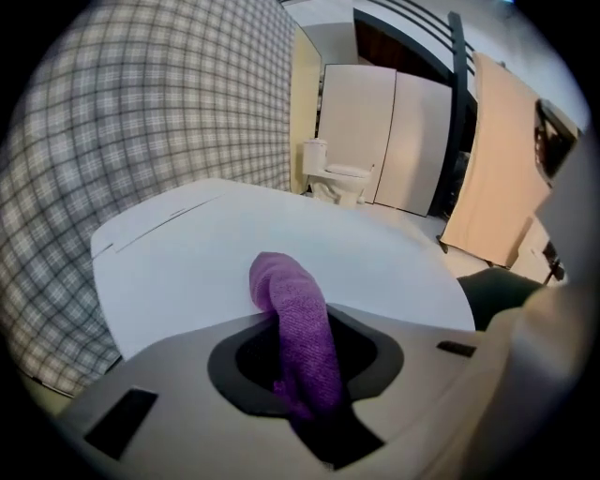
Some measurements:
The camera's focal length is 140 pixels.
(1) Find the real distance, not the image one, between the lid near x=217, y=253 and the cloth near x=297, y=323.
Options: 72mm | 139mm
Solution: 139mm
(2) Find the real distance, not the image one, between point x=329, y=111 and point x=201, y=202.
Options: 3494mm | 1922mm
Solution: 1922mm
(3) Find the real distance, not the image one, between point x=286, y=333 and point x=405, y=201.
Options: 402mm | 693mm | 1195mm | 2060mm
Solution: 2060mm
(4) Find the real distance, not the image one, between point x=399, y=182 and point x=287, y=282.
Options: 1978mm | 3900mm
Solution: 1978mm
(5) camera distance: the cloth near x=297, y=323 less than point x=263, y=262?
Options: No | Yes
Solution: Yes
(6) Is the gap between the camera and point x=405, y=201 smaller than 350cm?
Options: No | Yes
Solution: Yes
